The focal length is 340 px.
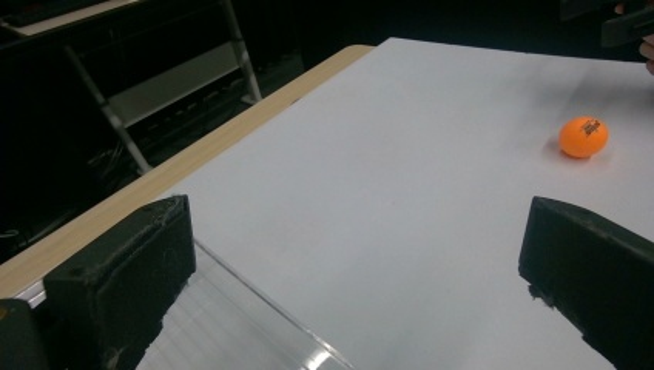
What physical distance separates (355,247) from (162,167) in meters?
0.334

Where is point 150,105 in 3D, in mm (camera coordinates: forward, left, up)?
(1696, 900, 406)

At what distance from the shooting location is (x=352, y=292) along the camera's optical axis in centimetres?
27.2

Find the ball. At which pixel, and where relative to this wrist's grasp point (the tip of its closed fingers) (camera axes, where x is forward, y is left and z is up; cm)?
(583, 136), offset (20.6, -23.8, 5.5)

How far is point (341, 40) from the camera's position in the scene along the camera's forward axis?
55.14 inches

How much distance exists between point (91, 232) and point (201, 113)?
1.781m

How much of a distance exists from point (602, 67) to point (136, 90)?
1773 mm

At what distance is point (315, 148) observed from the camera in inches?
17.00

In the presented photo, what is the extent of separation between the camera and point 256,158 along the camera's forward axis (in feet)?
1.432

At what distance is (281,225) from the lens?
340mm

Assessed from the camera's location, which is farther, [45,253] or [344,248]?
[45,253]

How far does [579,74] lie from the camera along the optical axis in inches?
18.27

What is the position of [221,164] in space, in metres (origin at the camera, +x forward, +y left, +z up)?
(0.439, 0.139, 0.028)

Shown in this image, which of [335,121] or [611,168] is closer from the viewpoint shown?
[611,168]

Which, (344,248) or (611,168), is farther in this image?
(611,168)

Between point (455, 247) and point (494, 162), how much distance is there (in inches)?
4.99

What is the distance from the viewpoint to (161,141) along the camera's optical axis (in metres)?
1.852

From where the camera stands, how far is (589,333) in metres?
0.071
